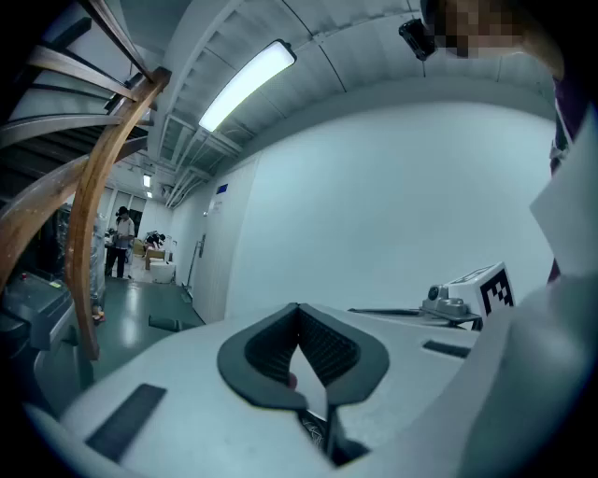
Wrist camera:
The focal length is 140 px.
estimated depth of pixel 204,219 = 217.3 centimetres
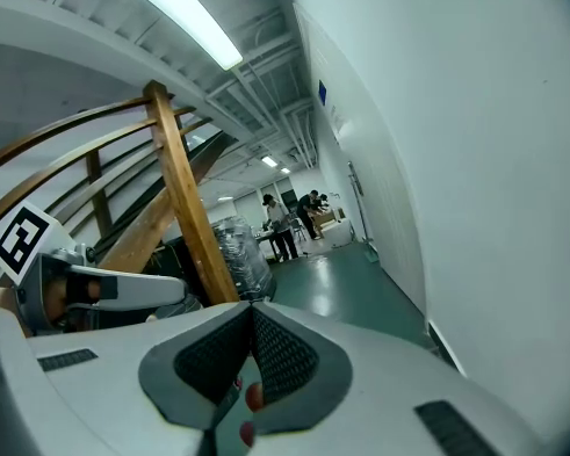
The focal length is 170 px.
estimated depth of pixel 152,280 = 11.1 centimetres
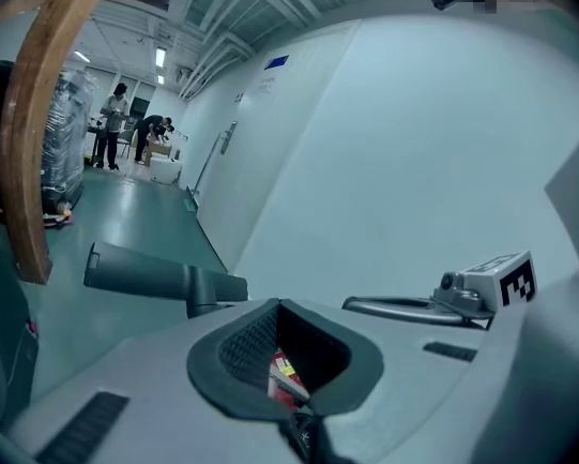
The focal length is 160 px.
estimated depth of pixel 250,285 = 100.4 centimetres
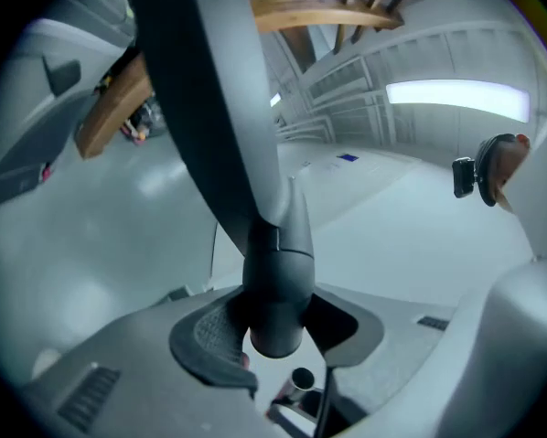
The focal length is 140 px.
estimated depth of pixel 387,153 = 119.7 centimetres
